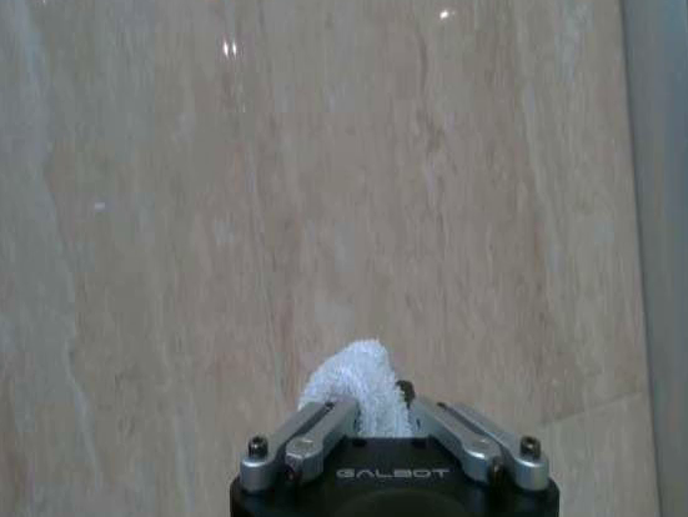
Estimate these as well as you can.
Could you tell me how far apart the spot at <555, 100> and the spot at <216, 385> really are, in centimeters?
23.0 centimeters

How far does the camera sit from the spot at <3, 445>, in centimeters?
20.9 centimeters

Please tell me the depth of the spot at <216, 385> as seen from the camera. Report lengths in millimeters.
220 millimeters

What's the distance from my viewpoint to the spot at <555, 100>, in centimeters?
23.7 centimeters

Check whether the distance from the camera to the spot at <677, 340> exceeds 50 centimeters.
no

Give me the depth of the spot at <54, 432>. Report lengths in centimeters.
21.1 centimeters

